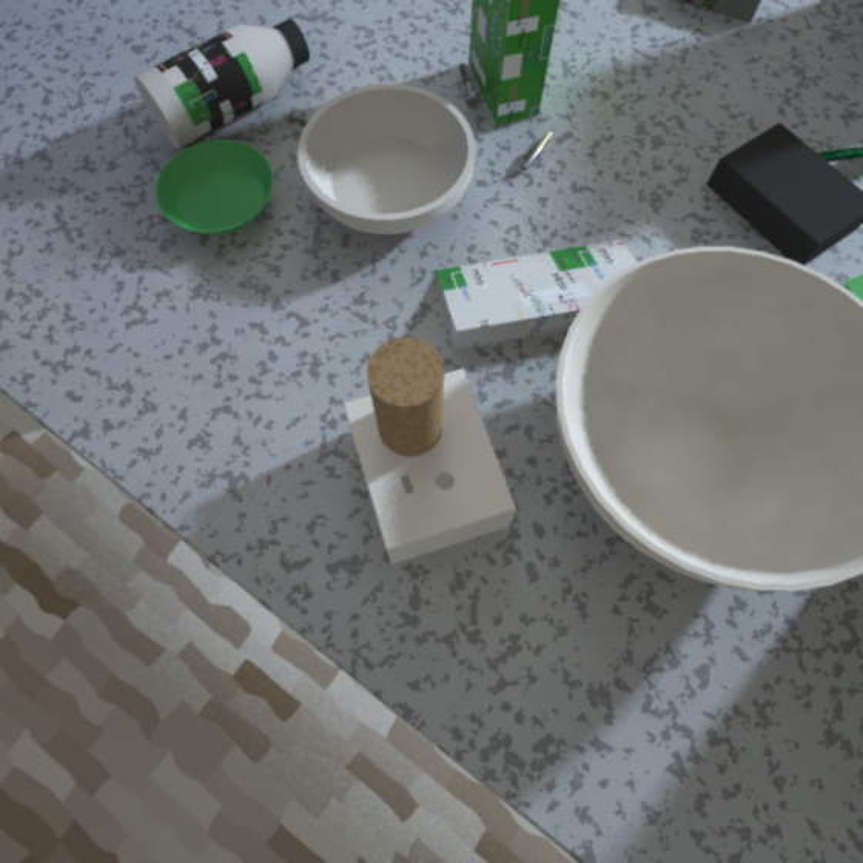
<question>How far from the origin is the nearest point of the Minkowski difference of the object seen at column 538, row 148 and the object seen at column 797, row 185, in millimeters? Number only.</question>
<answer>117</answer>
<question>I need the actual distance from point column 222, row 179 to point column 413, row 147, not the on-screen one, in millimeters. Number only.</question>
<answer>140</answer>
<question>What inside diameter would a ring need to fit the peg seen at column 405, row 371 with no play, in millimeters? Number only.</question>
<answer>35</answer>
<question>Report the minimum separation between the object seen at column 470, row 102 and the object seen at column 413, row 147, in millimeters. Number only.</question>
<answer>41</answer>
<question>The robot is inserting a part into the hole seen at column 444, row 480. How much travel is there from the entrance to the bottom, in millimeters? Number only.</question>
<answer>4</answer>
